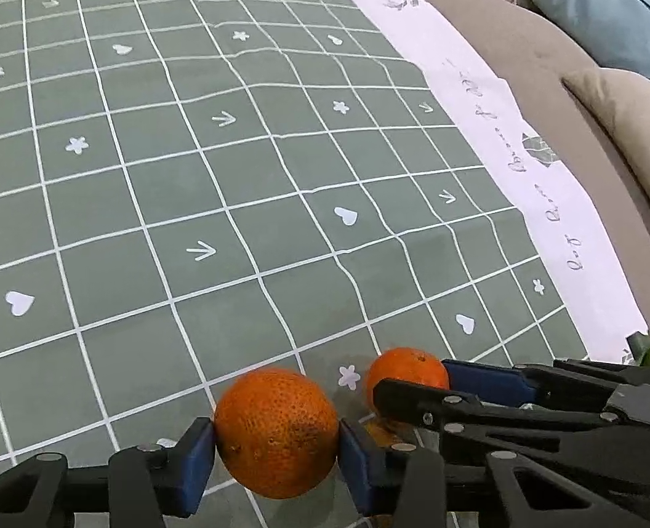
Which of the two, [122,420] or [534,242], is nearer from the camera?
[122,420]

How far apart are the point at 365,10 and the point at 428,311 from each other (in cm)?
36.8

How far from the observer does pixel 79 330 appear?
196 millimetres

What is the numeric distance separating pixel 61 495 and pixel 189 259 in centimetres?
17.4

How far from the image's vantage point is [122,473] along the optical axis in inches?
3.21

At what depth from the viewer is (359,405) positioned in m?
0.237

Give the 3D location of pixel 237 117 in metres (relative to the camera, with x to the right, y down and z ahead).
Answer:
(-0.058, -0.102, 0.302)

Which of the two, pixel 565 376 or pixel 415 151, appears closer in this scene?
pixel 565 376

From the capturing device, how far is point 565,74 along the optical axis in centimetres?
59.9

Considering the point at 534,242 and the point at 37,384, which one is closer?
the point at 37,384

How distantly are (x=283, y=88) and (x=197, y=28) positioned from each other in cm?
9.7

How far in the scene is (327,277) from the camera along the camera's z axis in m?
0.265

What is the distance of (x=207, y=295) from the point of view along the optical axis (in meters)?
0.231

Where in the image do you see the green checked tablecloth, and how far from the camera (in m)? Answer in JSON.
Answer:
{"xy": [131, 229], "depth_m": 0.233}

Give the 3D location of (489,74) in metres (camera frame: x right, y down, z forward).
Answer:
(0.204, -0.235, 0.506)

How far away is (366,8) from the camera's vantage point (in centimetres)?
47.0

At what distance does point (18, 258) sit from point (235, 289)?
0.119m

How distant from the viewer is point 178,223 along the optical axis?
24.6 centimetres
